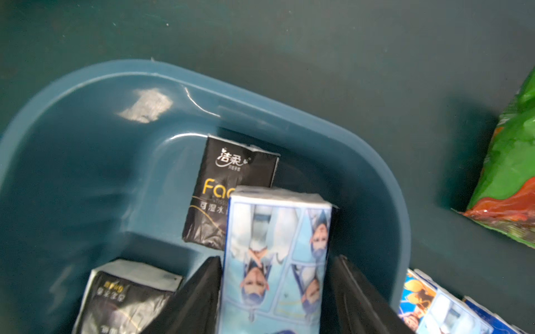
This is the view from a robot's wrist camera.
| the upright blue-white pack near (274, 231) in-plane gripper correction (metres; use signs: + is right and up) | [0.002, 0.029] |
